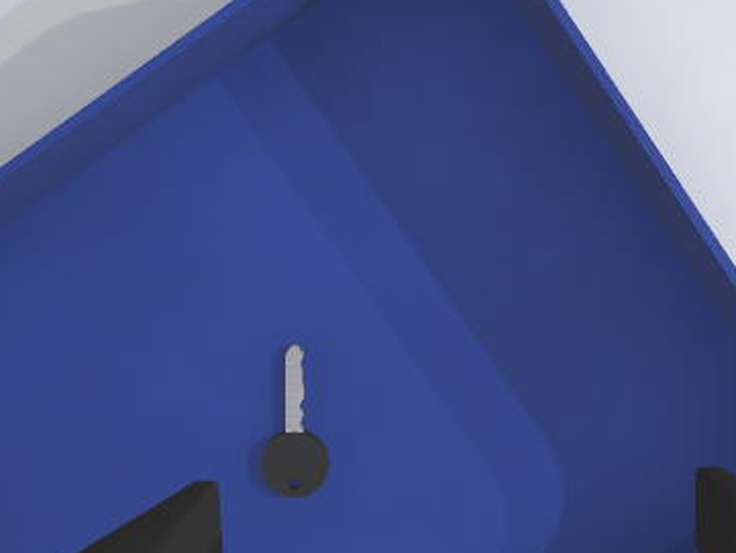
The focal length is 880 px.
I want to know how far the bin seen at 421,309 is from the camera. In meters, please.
The camera is 0.296 m from the bin seen at 421,309.
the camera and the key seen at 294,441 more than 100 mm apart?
Yes
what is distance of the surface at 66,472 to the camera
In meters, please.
Estimated at 0.318 m.
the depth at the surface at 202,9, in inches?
11.4 in.
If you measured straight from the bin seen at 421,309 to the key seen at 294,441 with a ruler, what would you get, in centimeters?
I get 6.2 cm.
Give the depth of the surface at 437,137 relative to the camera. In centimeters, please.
It's 28.6 cm away.
